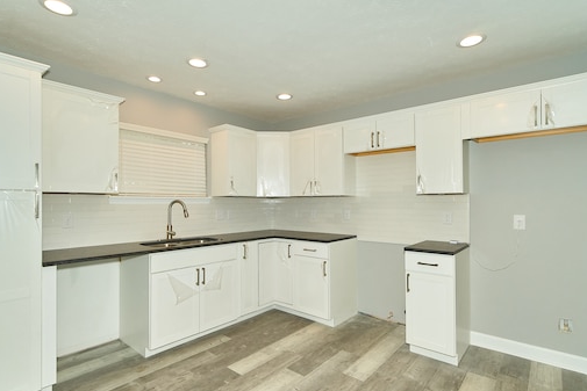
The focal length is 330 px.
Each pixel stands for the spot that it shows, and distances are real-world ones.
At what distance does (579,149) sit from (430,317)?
182 centimetres

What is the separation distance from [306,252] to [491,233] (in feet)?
6.01

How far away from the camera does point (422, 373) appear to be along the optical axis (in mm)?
2611

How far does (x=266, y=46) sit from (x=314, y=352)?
263 centimetres

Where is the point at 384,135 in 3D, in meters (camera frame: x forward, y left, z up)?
(3.48, -0.94, 0.63)

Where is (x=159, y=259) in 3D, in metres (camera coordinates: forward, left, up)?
(2.81, 1.17, -0.56)

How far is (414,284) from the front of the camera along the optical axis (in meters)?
2.97

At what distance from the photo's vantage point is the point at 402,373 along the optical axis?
2.60 m

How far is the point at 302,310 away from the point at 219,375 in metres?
1.40

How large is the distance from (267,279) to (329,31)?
272cm

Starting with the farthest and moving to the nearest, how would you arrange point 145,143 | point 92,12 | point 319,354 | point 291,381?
point 145,143, point 319,354, point 291,381, point 92,12

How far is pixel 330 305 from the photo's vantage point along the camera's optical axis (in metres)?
3.52

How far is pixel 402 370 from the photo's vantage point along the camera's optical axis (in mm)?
2642

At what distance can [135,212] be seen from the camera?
3.30 metres

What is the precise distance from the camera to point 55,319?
220 cm

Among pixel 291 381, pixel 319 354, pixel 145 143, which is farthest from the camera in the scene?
pixel 145 143

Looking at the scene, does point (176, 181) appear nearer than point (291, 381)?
No

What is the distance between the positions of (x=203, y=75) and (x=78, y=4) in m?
1.21

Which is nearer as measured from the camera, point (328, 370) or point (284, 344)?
point (328, 370)

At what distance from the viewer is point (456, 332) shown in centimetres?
275

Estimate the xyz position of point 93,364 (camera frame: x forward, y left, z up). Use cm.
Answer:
(264, 168, -143)

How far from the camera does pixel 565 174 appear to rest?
2.77 m

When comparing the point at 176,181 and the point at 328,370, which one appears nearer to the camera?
the point at 328,370
